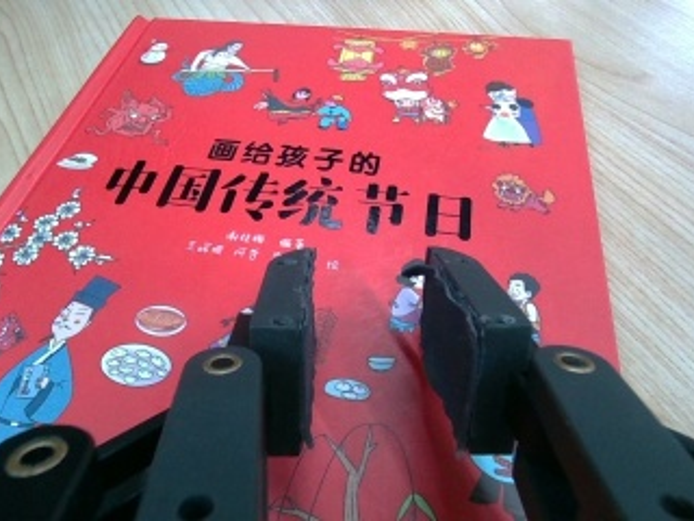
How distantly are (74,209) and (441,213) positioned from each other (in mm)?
107

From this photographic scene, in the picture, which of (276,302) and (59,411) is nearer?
(276,302)

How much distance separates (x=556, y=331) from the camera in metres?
0.112

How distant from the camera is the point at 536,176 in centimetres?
13.9

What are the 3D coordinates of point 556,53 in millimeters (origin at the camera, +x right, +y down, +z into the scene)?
(75, -75, 172)

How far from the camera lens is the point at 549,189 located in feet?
0.447

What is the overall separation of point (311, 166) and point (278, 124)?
0.022 metres

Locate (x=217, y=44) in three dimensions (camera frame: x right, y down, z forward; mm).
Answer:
(-50, -84, 181)

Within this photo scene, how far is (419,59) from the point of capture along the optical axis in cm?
17.1

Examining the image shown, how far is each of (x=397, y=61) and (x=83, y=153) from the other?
11.3 cm

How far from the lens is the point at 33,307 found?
11.8cm

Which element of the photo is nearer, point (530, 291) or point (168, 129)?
point (530, 291)

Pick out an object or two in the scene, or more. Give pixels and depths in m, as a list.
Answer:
- red picture book (306, 142): 0.149 m

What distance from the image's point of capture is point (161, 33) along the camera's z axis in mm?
188

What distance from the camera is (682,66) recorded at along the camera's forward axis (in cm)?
18.3

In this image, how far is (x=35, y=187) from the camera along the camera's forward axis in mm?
142

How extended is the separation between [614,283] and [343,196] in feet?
0.257

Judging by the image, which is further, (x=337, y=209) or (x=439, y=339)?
(x=337, y=209)
